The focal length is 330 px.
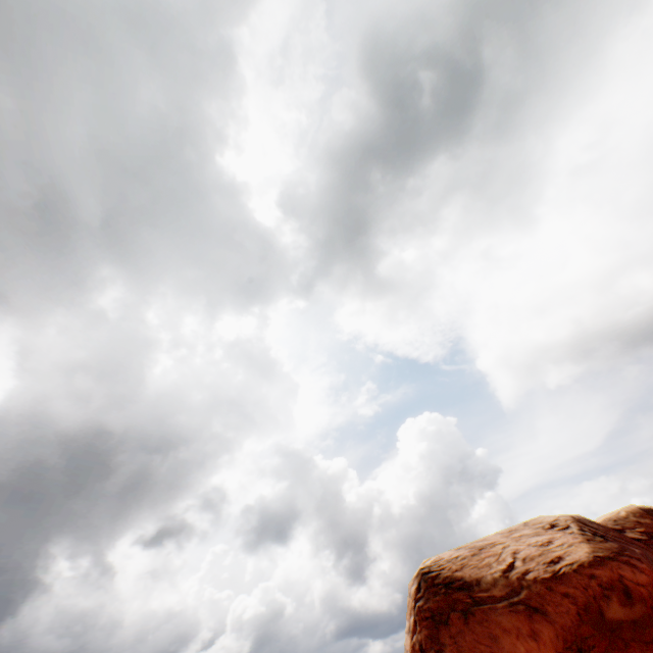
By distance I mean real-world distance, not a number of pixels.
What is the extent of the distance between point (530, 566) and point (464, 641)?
3.95m

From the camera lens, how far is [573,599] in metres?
11.8

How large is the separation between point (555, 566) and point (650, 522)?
10.9 meters

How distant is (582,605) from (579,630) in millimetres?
754

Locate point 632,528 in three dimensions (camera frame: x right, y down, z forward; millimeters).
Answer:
(17169, 11322, 18344)

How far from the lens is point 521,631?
1159 centimetres

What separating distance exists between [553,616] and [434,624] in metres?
4.47

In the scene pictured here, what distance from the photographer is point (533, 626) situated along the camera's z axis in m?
11.6

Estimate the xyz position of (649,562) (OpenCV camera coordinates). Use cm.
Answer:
(1421, 1039, 1437)

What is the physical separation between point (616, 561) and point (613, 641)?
2556mm

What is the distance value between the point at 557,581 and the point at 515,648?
115 inches

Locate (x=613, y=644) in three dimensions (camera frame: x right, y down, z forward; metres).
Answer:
(10.03, 11.10, 11.41)

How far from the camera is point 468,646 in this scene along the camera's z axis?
39.9 ft

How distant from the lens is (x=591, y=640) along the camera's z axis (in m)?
11.4

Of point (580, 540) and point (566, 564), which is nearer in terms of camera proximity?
point (566, 564)

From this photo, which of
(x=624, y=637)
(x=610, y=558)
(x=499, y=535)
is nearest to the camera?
(x=624, y=637)

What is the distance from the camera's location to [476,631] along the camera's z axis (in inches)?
482

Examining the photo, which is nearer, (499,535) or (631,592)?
(631,592)

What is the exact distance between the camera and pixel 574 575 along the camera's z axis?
40.6ft

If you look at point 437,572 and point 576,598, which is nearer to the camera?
point 576,598

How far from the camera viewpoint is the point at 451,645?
12.6 meters

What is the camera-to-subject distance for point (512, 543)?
15742 mm

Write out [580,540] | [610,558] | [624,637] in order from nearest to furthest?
[624,637] < [610,558] < [580,540]
